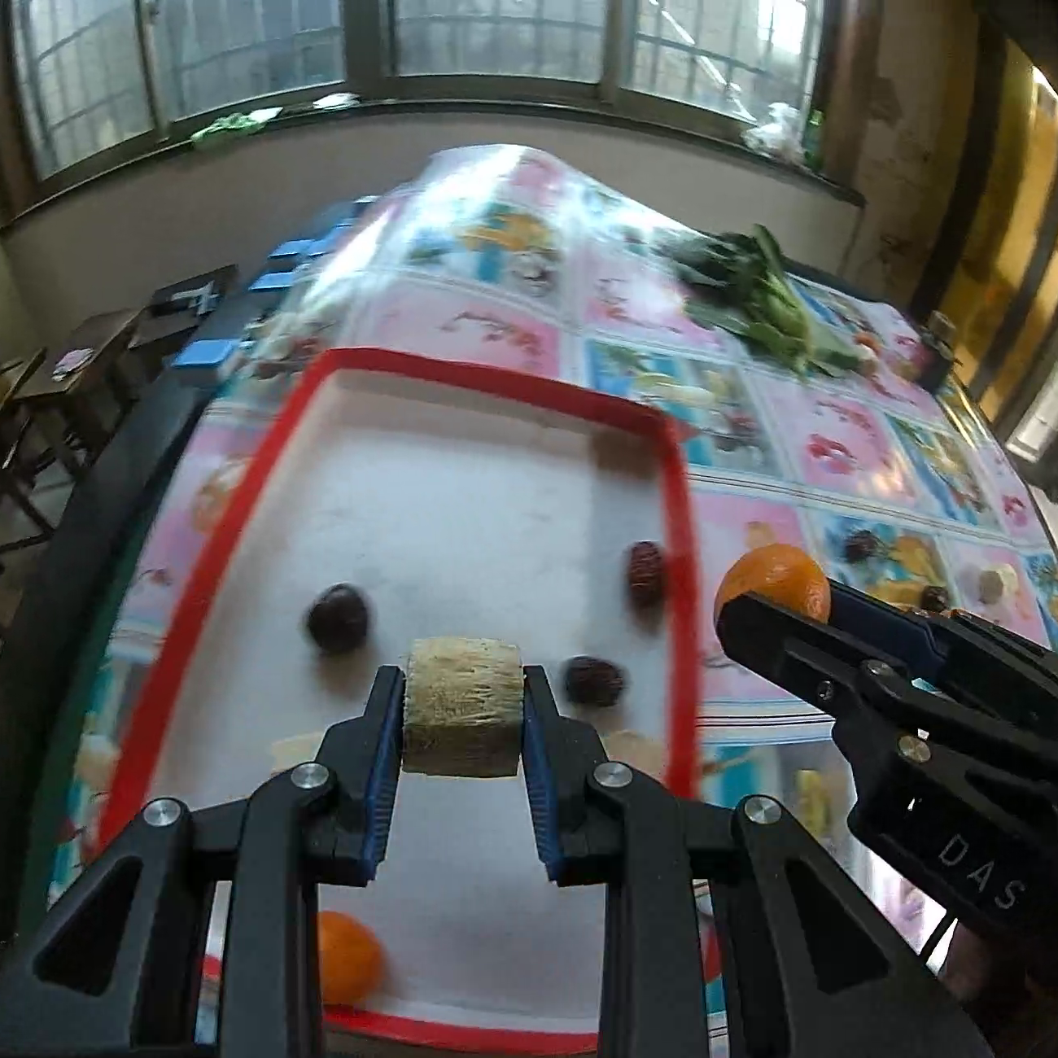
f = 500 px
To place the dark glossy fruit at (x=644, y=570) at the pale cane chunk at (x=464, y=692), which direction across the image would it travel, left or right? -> left
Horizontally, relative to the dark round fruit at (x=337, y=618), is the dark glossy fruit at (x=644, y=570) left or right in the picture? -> right
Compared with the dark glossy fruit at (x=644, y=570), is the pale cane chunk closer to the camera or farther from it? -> closer
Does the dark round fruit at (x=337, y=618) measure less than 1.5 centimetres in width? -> no
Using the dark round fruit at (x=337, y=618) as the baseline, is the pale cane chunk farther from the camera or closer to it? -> closer
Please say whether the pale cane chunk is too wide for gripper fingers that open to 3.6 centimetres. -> no
